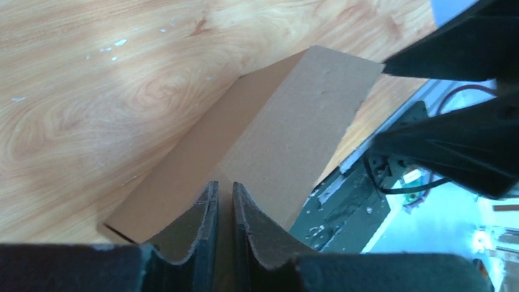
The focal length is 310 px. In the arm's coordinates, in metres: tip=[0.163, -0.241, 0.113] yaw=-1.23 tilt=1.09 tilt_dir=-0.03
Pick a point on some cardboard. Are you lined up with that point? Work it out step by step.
Cardboard: at (263, 141)
Where the gripper would land if it went straight down: (174, 184)
Offset right in the picture ≈ 0.028 m
Offset up in the picture ≈ 0.025 m
Picture right, in the arm's axes = (cos(yaw), sin(yaw)) = (cos(-1.23), sin(-1.23)) = (0.334, -0.942)
Picture up, in the arm's axes = (-sin(yaw), cos(yaw)) = (0.942, 0.334)
Move = offset right × picture right + offset up × picture up = 0.028 × (0.334, -0.942) + 0.025 × (0.942, 0.334) = (0.033, -0.018) m
Target = tip + move = (0.163, -0.241) + (0.033, -0.018) = (0.196, -0.259) m
Length of the move = √(0.033² + (-0.018)²) = 0.038 m
Lined up (within 0.02 m)? 0.038 ≥ 0.02, so no
